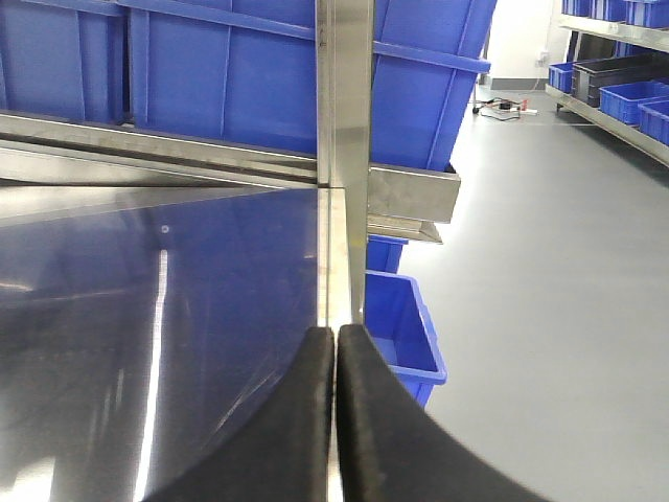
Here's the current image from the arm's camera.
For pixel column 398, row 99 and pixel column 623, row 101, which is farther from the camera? Pixel column 623, row 101.
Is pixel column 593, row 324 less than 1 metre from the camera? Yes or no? No.
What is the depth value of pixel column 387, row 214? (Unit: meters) Around 0.73 metres.
